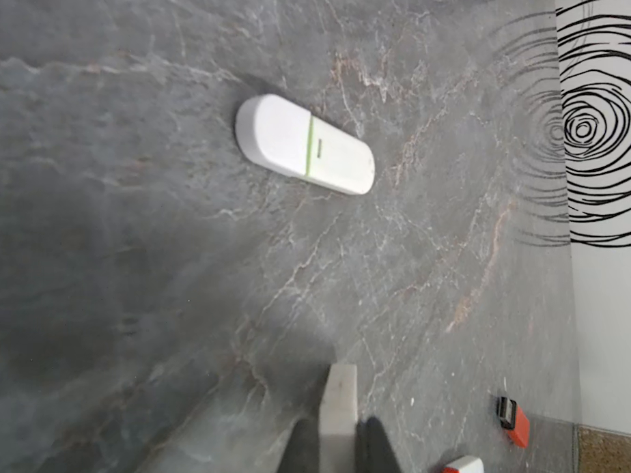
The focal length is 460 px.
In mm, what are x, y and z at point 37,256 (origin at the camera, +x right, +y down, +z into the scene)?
(-46, 3, 79)

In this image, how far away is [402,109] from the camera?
189 millimetres

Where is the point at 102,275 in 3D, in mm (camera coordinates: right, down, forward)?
(-39, 6, 88)

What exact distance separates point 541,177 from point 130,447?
0.442m

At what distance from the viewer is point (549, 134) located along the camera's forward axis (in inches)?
18.78

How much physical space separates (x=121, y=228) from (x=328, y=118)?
7.7 centimetres

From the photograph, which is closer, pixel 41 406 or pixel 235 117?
pixel 41 406

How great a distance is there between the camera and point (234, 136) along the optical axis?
11.3 centimetres

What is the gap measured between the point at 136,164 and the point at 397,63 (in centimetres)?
13.0

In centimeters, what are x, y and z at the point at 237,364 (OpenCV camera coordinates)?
(-1.8, 2.8, 11.5)

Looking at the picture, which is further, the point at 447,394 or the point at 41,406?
the point at 447,394

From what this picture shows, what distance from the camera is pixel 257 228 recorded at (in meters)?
0.120

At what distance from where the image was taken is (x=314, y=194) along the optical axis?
0.457ft

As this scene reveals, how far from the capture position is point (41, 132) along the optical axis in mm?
78

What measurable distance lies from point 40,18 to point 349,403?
0.094 m

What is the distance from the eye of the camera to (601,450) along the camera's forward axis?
1.653 ft

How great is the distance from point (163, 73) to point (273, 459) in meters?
0.093

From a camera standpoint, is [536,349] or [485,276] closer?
[485,276]

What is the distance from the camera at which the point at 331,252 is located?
14.7 cm

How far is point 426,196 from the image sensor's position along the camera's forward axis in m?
0.208

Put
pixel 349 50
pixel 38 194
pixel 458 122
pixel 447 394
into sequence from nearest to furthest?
1. pixel 38 194
2. pixel 349 50
3. pixel 447 394
4. pixel 458 122

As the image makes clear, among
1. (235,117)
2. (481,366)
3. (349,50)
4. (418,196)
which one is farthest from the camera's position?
(481,366)
